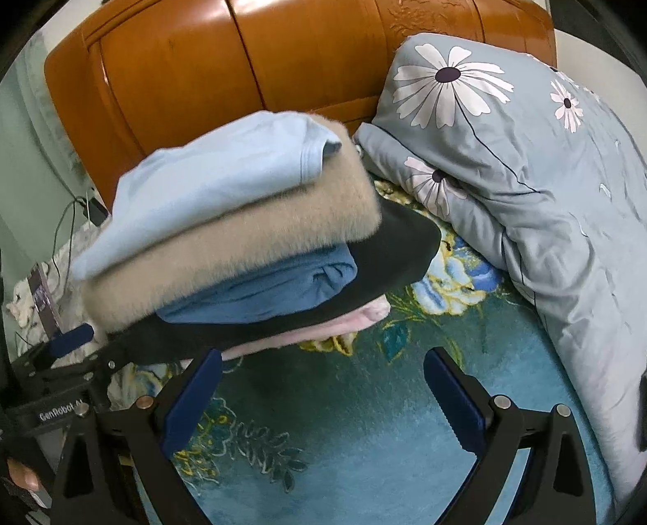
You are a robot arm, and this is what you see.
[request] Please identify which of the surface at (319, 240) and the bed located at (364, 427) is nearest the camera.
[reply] the surface at (319, 240)
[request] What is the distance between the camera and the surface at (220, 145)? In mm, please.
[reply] approximately 204 mm
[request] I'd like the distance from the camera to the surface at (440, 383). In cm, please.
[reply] approximately 8.6 cm
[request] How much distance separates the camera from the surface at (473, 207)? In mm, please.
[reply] approximately 323 mm
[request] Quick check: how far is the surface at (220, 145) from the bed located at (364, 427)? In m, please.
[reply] approximately 0.319 m
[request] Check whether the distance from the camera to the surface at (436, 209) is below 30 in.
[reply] yes
